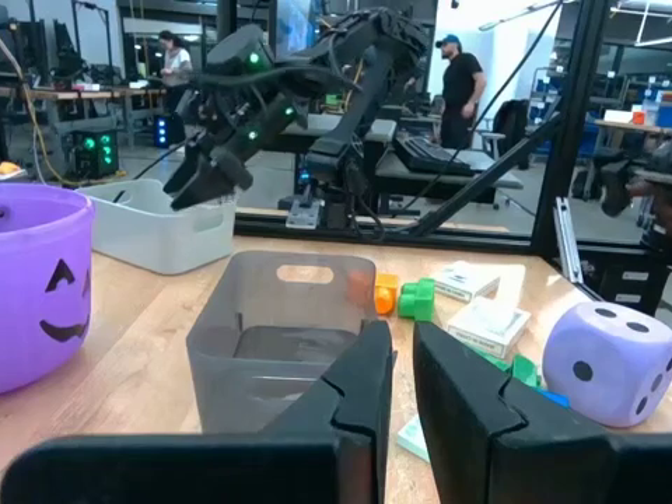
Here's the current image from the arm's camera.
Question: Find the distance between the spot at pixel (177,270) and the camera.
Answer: 587 mm.

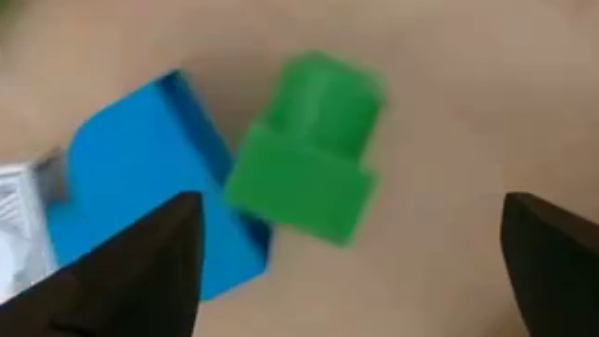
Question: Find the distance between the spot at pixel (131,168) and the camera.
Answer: 169 mm.

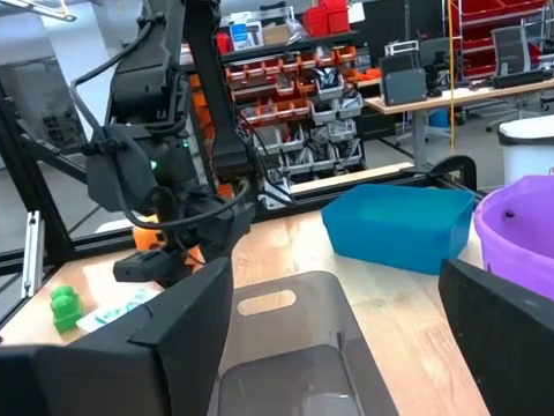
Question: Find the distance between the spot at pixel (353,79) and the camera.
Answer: 2161 mm.

